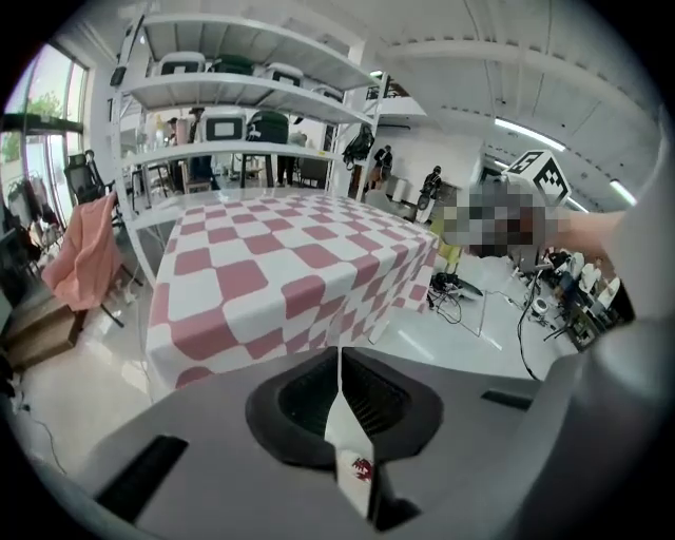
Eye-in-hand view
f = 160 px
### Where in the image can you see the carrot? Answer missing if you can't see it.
missing

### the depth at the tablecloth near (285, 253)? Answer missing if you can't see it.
0.28 meters

